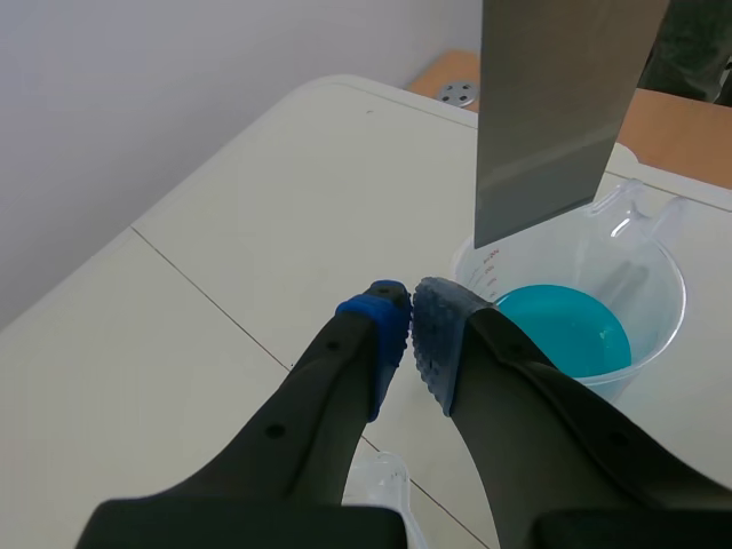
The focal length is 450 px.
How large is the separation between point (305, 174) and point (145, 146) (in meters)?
0.273

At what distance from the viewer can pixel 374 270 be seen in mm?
346

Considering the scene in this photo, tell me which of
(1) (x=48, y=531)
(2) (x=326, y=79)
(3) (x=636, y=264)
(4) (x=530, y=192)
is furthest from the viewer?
(2) (x=326, y=79)

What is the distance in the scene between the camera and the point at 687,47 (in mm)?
945

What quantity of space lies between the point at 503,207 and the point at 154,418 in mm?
293

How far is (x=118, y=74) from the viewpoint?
1.685ft

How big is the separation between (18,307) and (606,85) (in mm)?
664

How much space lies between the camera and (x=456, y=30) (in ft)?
2.822

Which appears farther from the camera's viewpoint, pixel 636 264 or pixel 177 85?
pixel 177 85

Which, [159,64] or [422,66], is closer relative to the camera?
[159,64]

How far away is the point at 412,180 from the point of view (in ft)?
1.288

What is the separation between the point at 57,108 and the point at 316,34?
364 millimetres

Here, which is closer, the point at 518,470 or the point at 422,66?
the point at 518,470

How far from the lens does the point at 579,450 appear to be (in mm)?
57

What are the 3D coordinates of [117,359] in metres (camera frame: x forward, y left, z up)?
(0.361, 0.204, -0.062)

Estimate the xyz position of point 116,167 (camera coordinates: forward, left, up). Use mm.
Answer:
(558, 318, 145)

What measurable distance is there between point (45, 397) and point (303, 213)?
25.8 centimetres

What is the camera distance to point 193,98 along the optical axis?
1.925ft

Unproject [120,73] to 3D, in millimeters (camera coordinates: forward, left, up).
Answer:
(515, 288, 243)

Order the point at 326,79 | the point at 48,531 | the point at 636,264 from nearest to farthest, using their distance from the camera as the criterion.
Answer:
the point at 636,264 < the point at 48,531 < the point at 326,79

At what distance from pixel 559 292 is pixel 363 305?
0.197 metres

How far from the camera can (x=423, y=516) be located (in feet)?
0.788

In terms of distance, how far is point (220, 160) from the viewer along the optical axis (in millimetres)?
485
